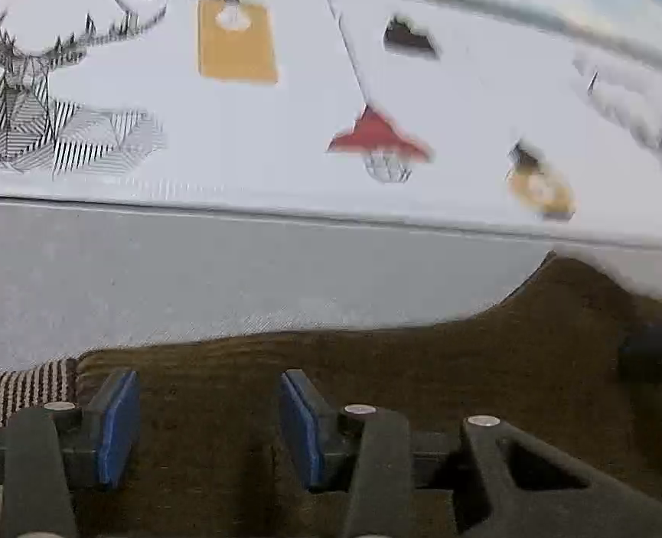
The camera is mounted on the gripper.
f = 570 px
Range to the point at <433, 377>? (in cm) Answer in a sentence.

It's about 27 cm away.

Compute the depth of the point at <170, 61> in camera coordinates. (in cm) Tell me briefly.

Somewhere near 40 cm.

Find which of the point at <624, 47> and the point at <83, 268> lies farther from the camera. Answer in a sentence.

The point at <624, 47> sits farther back.

Depth estimate for the point at <472, 233>, please. (in cm) Answer in a sentence.

It's 38 cm away.

